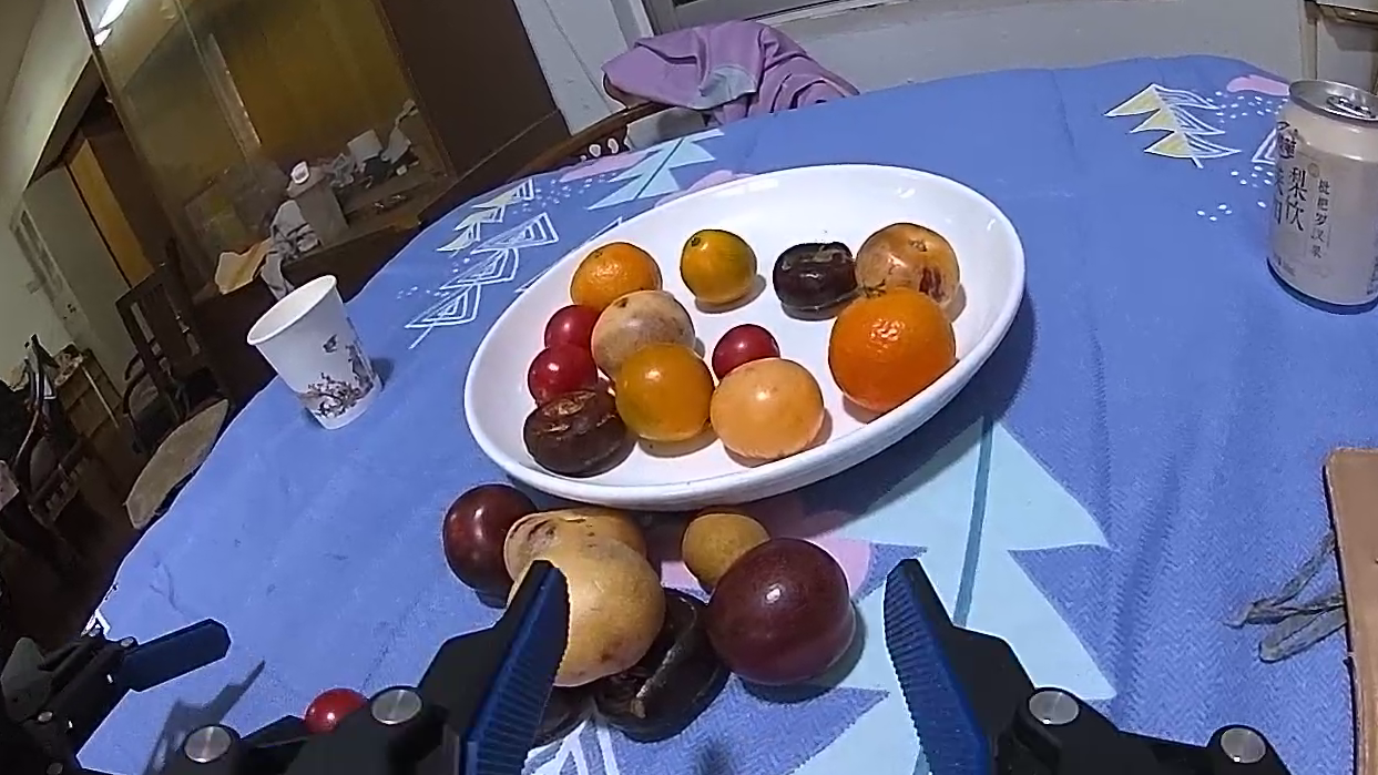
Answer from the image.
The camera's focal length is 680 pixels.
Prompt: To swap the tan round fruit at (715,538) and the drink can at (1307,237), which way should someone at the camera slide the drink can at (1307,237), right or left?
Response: left

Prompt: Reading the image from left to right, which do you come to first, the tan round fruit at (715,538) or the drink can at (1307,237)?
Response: the tan round fruit

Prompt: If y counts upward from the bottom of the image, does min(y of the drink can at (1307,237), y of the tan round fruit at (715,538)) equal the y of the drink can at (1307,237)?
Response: no

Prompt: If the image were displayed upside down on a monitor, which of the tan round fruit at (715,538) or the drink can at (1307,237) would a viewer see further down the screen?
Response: the drink can

